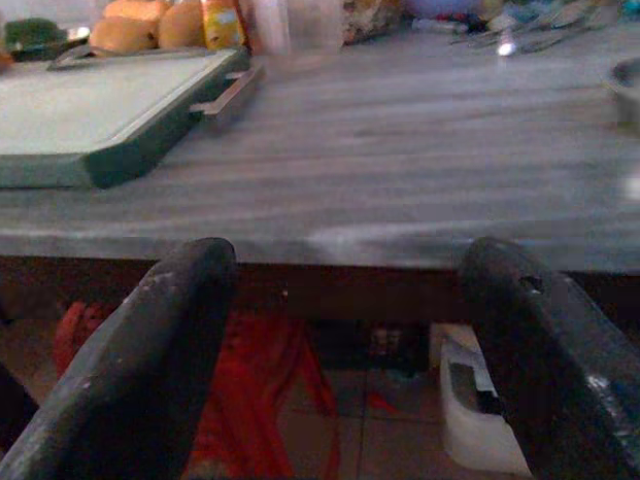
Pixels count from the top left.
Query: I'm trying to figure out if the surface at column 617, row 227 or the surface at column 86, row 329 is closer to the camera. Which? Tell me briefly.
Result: Looks like the surface at column 617, row 227.
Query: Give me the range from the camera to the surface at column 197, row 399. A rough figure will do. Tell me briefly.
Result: The camera is 8 cm from the surface at column 197, row 399.
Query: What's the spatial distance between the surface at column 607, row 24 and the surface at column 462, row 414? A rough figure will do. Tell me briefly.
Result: Estimated: 60 cm.
